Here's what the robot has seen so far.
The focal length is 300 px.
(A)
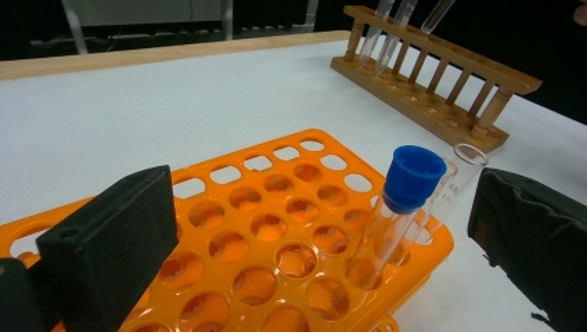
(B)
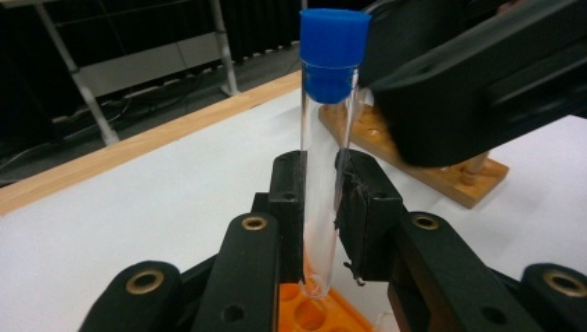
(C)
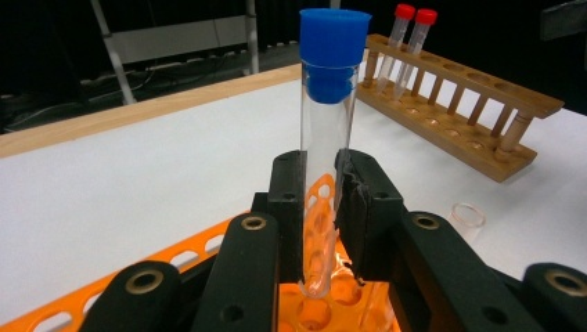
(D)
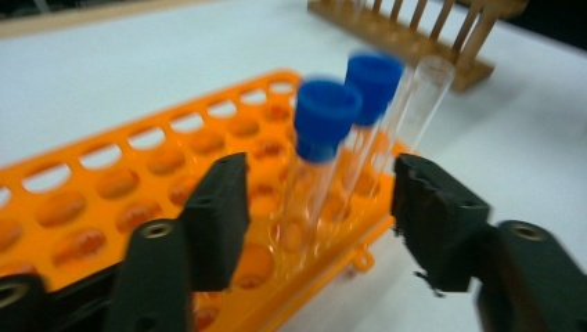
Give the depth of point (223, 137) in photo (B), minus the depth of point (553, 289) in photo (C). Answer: 35.5 centimetres.
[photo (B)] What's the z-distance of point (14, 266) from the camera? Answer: 26.9 centimetres.
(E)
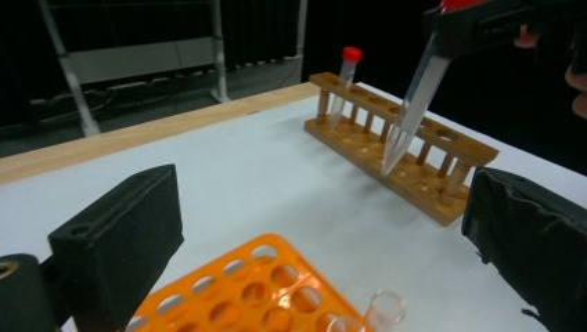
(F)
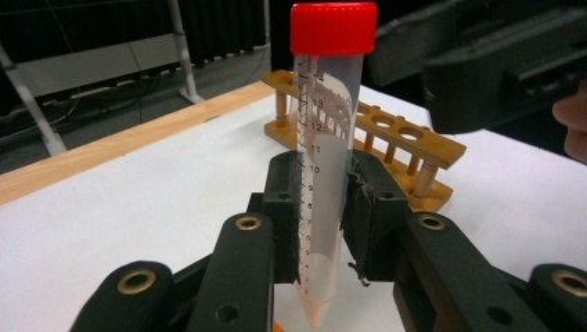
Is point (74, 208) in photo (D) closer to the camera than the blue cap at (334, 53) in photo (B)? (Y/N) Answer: N.
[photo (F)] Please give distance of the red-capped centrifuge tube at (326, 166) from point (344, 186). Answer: 1.0 centimetres.
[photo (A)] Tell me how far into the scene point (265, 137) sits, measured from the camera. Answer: 29.2 centimetres.
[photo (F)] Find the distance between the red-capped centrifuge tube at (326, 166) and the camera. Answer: 7.8 centimetres.
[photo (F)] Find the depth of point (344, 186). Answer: 8.4 centimetres.
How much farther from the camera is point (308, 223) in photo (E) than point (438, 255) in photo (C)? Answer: 24.7 centimetres.
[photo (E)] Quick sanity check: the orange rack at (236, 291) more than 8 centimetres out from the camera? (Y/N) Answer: Y.
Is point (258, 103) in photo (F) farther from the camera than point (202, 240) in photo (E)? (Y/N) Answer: Y.
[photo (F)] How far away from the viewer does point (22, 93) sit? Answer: 129.6 centimetres.
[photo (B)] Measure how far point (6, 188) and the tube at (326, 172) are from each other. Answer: 49.3 centimetres.
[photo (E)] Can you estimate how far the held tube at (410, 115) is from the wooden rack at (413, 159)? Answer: 21.5 centimetres.
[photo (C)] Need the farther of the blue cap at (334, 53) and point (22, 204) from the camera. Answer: Point (22, 204).
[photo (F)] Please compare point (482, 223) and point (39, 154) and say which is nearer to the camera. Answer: Point (482, 223).
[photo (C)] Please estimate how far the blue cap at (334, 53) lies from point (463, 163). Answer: 33.4 centimetres.
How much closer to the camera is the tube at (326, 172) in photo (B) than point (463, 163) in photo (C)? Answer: 26.0 centimetres.
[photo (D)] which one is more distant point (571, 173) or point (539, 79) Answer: Point (539, 79).
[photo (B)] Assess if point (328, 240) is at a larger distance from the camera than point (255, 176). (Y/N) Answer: N.
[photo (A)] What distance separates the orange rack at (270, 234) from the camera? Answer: 15.5 centimetres.
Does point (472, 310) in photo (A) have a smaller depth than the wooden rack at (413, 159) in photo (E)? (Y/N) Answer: Y.
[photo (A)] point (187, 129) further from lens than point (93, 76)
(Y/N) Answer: N.
